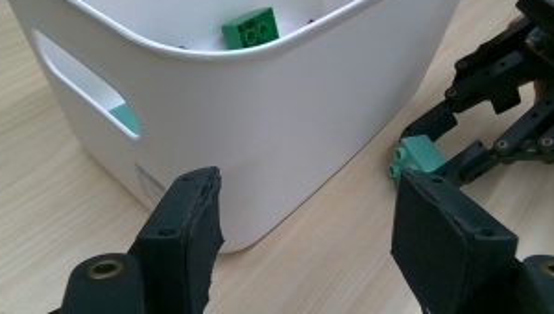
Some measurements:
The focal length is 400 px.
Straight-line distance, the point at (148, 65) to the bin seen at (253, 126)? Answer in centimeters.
4.6 centimeters or so.

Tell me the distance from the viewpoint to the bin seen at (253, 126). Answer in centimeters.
Looks like 16.1 centimeters.

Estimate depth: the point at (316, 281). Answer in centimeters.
Roughly 23.4 centimeters from the viewpoint.

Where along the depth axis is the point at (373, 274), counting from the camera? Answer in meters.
About 0.239 meters from the camera.

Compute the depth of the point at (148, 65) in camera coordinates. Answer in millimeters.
Roughly 135 millimeters.

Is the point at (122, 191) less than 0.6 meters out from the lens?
Yes

